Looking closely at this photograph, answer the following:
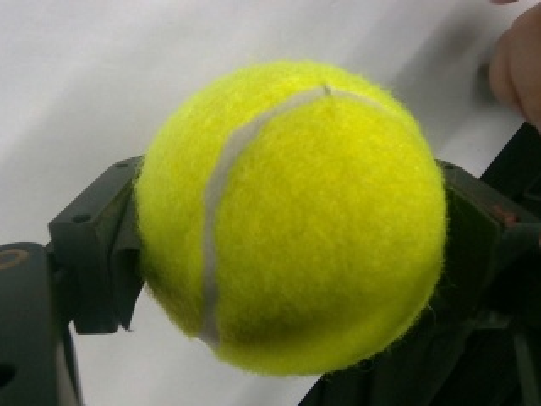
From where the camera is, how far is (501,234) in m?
0.07

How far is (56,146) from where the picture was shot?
5.68 inches

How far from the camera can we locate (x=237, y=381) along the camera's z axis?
193 millimetres

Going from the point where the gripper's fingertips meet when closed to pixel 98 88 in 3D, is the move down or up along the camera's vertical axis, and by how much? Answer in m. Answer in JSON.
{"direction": "up", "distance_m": 0.041}

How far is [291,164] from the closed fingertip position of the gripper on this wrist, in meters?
0.06

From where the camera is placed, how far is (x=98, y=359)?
167 millimetres

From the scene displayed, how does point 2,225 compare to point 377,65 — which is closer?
point 2,225

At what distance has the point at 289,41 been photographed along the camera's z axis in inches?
6.54

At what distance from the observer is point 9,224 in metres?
0.14

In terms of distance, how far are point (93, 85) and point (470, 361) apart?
1.031ft

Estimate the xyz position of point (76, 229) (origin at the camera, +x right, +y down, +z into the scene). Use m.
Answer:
(-0.037, 0.005, 0.070)

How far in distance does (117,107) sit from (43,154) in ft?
0.11

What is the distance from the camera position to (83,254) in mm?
71

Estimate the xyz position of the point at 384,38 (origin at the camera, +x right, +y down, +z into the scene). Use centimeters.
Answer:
(5.6, -8.1, 18.1)

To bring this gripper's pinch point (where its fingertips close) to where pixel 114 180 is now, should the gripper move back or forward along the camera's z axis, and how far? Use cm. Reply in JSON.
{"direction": "back", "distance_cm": 1.8}

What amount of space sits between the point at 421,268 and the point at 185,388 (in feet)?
0.53

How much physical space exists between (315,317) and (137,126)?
0.12 m

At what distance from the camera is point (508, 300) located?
0.259ft

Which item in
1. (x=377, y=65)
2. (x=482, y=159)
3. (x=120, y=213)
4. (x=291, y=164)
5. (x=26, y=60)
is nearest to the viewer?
(x=291, y=164)

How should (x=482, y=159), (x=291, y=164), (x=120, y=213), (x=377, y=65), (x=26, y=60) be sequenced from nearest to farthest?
(x=291, y=164) → (x=120, y=213) → (x=26, y=60) → (x=377, y=65) → (x=482, y=159)

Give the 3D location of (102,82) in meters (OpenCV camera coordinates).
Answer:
(-0.067, -0.048, 0.145)

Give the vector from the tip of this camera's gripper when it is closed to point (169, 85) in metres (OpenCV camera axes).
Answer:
(-0.046, -0.045, 0.046)

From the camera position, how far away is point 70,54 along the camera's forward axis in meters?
0.14

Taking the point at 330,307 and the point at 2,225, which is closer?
the point at 330,307

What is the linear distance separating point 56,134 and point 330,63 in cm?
12.4

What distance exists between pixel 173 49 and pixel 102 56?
0.03 m

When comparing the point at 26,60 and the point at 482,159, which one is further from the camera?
the point at 482,159
